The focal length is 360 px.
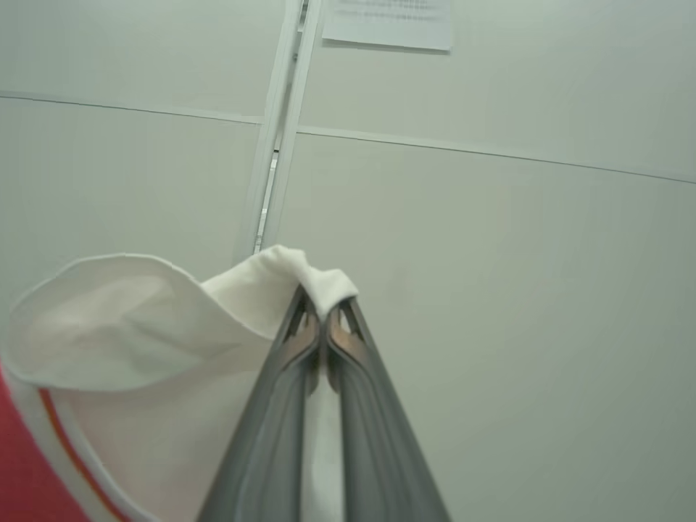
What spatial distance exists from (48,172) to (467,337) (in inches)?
37.79

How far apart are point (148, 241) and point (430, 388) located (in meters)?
0.633

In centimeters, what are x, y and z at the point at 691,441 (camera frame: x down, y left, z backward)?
(34.1, -64.7, -70.7)

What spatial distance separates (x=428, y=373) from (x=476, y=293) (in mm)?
186

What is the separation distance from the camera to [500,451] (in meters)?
0.676

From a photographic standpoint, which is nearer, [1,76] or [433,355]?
[433,355]

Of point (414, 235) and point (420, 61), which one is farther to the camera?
point (420, 61)

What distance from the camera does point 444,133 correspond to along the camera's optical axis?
2.696 ft

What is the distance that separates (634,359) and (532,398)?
0.220m

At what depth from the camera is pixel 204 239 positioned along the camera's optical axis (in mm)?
720

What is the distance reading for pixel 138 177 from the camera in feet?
2.416

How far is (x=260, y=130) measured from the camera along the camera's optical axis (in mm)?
794

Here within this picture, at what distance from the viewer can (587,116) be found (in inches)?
33.37

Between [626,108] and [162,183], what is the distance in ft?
3.464

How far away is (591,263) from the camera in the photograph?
2.531 feet

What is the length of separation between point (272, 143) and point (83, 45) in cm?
56.1

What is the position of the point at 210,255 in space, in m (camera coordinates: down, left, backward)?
(-0.010, 0.284, -0.713)

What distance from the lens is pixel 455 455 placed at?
0.667 meters

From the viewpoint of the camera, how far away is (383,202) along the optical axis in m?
0.771

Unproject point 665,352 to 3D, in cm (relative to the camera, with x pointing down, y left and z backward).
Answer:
(17.9, -61.6, -74.1)

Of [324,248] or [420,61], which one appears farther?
[420,61]
